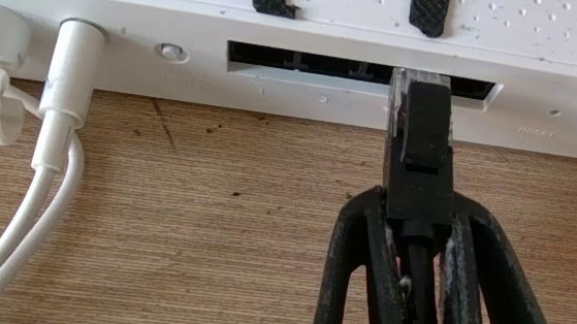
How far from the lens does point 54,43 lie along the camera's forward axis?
14.8cm

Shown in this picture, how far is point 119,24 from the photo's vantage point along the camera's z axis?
0.14m

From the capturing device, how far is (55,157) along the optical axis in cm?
13.1

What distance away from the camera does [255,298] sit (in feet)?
0.48

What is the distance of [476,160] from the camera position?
0.552ft

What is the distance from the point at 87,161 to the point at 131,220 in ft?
0.06

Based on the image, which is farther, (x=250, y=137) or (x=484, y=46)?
(x=250, y=137)

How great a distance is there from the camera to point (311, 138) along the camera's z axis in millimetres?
165

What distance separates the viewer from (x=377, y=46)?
0.14 m

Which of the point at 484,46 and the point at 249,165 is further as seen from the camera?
the point at 249,165

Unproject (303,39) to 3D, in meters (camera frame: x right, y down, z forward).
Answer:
(0.004, -0.024, 0.137)

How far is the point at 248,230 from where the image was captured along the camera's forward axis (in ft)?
0.51

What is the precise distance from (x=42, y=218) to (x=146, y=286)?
1.01 inches

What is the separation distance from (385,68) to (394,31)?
0.057 feet

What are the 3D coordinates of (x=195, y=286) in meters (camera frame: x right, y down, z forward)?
(-0.020, 0.028, 0.148)

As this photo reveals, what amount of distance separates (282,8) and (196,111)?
4.2 centimetres

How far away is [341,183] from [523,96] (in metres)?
0.05

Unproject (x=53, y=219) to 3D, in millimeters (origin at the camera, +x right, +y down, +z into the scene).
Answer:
(-50, 13, 148)

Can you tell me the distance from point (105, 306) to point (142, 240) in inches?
0.65

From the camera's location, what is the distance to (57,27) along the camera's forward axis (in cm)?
14.3
